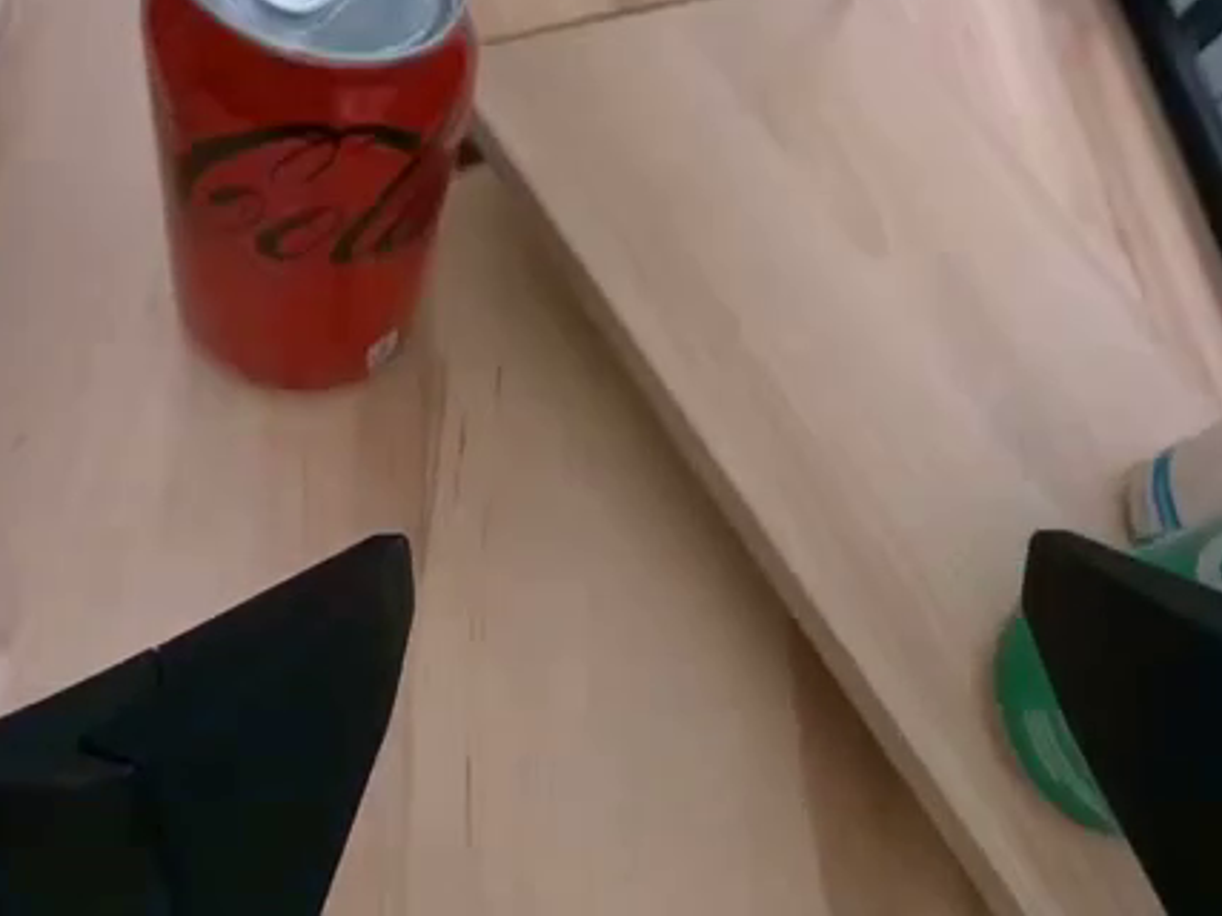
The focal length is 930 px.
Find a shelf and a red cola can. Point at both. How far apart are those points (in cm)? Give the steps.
Shelf: pixel (880, 347), depth: about 29.0 cm
Red cola can: pixel (310, 127), depth: about 17.6 cm
Gap across the image: about 14.1 cm
Depth gap = 29.0 - 17.6 = 11.4 cm
Straight-line distance = sqrt(gap across the image^2 + depth gap^2) = sqrt(14.1^2 + 11.4^2) = 18.1 cm
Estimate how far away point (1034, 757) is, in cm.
23.1
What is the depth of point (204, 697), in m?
0.07
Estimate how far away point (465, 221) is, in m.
0.31
